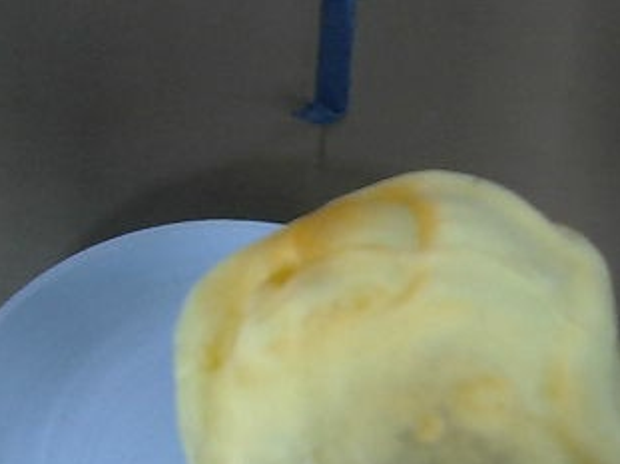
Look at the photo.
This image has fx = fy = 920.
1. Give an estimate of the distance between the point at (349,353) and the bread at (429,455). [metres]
0.020 m
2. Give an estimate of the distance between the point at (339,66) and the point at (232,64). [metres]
0.032 m
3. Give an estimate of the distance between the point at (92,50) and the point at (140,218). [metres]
0.052 m
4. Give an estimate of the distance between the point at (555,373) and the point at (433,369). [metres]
0.019 m
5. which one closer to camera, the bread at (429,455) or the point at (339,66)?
the bread at (429,455)
